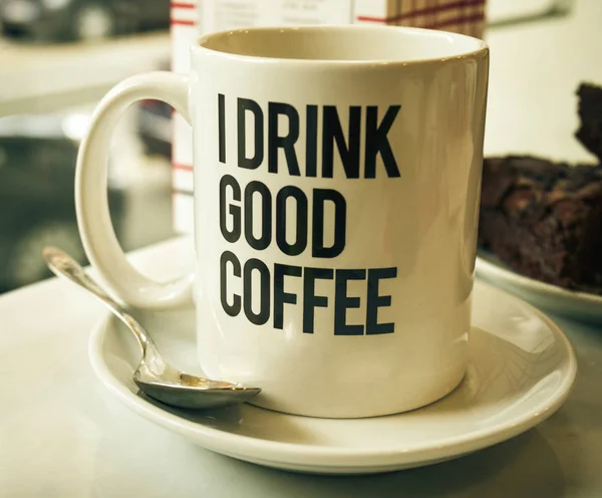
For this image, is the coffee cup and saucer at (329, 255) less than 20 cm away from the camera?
no

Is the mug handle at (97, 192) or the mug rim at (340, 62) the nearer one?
The mug rim is the nearer one.

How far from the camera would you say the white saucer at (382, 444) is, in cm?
31.4 cm or so.

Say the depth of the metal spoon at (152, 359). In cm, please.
Estimated at 34.6 cm.

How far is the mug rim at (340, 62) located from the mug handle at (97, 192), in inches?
Roughly 3.9 in.

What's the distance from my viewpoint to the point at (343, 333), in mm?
The camera is 323 mm from the point at (343, 333).

